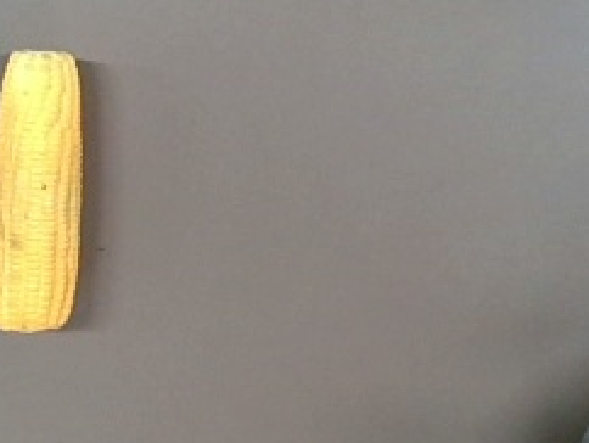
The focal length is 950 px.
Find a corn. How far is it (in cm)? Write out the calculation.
Location: (37, 227)
Edges: (29, 333), (42, 51)
Span in the image = √((42 − 29)² + (333 − 51)²) = 282 px
Actual span ≈ 15.3 cm
Depth = focal length × actual span / span in the image = 950 × 15.3 / 282 = 51.5 cm
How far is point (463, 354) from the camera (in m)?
0.56
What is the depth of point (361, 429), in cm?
56.7
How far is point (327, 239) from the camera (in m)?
0.55
